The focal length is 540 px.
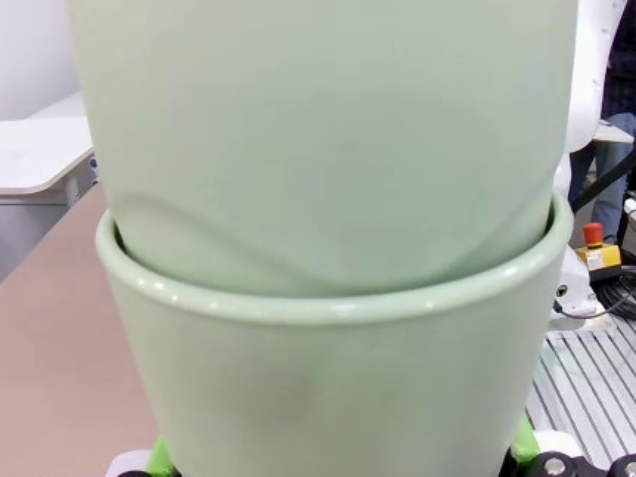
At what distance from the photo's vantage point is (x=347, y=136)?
57 mm

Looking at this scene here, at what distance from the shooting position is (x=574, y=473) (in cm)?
8.8

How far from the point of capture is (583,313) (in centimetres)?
83.1

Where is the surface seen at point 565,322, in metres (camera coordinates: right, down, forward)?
(0.412, 0.139, 0.820)

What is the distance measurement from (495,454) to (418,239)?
0.05 metres

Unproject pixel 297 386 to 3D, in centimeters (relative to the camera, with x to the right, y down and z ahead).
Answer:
(-0.3, 1.9, 6.8)

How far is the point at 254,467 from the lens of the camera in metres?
0.08

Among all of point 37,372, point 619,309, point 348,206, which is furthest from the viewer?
point 619,309

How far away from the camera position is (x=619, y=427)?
0.62 metres

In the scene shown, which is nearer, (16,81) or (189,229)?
(189,229)

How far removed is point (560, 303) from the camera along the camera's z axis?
828 millimetres

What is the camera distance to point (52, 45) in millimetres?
2417

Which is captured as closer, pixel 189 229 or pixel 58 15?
pixel 189 229

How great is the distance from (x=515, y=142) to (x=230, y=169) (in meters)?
0.04

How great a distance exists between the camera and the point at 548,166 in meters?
0.07

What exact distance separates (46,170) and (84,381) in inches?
30.80

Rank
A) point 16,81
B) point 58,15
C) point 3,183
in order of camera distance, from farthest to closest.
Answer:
point 58,15 > point 16,81 > point 3,183

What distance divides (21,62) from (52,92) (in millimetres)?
354

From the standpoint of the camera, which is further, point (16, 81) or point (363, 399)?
point (16, 81)

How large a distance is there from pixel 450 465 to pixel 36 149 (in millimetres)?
1412

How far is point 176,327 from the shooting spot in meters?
0.07

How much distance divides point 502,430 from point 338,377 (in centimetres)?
3.8

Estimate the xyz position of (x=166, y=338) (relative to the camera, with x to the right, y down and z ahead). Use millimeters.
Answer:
(-21, 14, 71)
